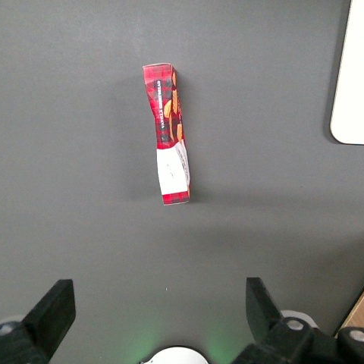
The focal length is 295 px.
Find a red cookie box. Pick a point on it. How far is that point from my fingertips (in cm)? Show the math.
Where the fingertips would meet: at (157, 280), depth ≈ 16.3 cm
Red cookie box: at (170, 135), depth ≈ 45.9 cm
Forward = object depth - fingertip depth = 45.9 - 16.3 = 29.6 cm
Right of the fingertips ≈ -0.1 cm
Down from the fingertips ≈ -13.1 cm
Total distance = √(forward² + right² + down²) = √(29.6² + (-0.1)² + (-13.1)²) = 32.4 cm
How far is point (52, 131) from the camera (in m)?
0.546
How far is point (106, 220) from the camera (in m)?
0.590
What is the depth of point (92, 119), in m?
0.539
